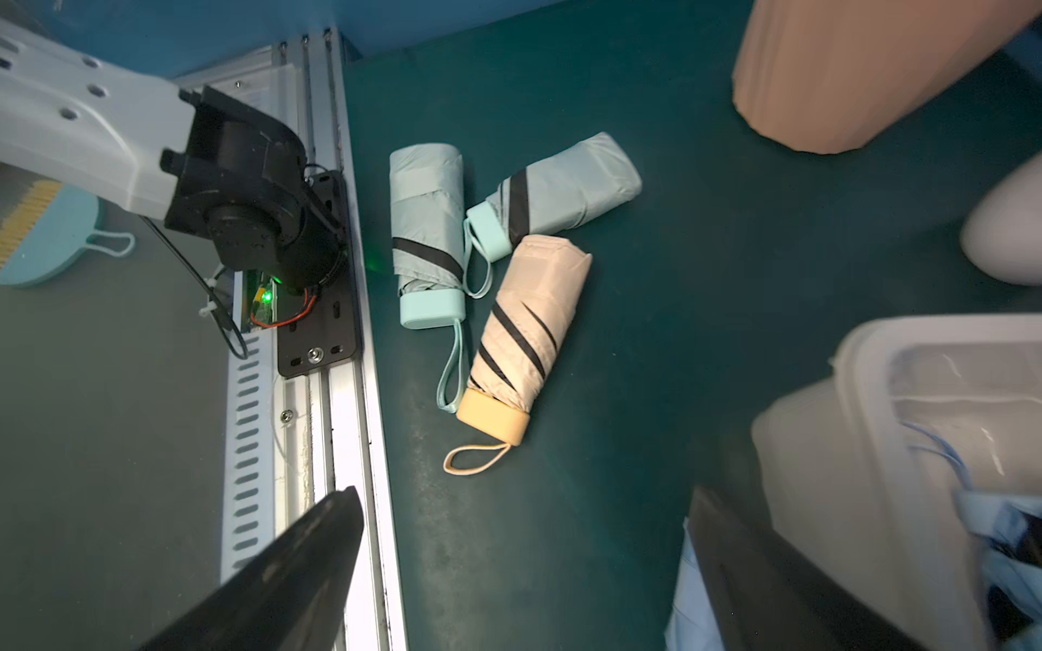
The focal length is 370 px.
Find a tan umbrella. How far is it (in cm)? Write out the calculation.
Location: (533, 308)
Edges: (479, 345), (549, 371)
Span in the image = √((549 − 479)² + (371 − 345)²) = 75 px
Actual span ≈ 5.8 cm
Depth = focal length × actual span ÷ span in the image = 370 × 5.8 ÷ 75 = 28.6 cm
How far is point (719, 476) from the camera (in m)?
0.272
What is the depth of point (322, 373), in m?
0.320
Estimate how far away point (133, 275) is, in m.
0.368
